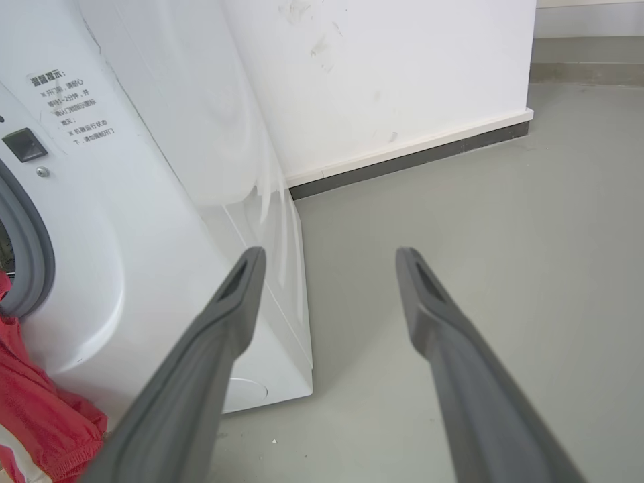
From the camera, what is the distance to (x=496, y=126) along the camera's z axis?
2.924 ft

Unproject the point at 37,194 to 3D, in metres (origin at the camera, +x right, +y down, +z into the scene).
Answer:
(-0.242, -0.040, 0.276)

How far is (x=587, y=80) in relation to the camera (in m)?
1.084

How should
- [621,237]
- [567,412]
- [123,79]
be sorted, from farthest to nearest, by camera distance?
[621,237] → [567,412] → [123,79]

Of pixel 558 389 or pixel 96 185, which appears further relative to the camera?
pixel 558 389

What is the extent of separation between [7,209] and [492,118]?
100.3 centimetres

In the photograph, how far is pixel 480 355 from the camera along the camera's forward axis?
7.3 cm

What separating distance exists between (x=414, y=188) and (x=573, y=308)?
1.532 feet

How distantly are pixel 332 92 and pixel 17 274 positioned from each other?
720 mm

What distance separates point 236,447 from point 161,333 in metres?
0.271

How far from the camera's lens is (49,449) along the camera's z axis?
0.375 m

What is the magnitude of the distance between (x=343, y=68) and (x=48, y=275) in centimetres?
71.8

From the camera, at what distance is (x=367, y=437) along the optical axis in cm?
48.8

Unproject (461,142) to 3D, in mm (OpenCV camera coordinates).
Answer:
(389, -280, 921)

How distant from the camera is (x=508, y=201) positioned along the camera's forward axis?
2.510ft

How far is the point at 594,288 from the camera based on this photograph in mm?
558

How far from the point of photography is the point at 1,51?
7.51 inches

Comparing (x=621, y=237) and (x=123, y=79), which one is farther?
(x=621, y=237)

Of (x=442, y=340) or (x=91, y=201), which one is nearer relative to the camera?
(x=442, y=340)

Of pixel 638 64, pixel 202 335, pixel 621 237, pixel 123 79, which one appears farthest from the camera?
pixel 638 64

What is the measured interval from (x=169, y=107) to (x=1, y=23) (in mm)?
114

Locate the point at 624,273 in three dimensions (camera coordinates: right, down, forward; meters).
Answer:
(0.528, 0.056, 0.560)

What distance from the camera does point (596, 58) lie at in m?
1.079
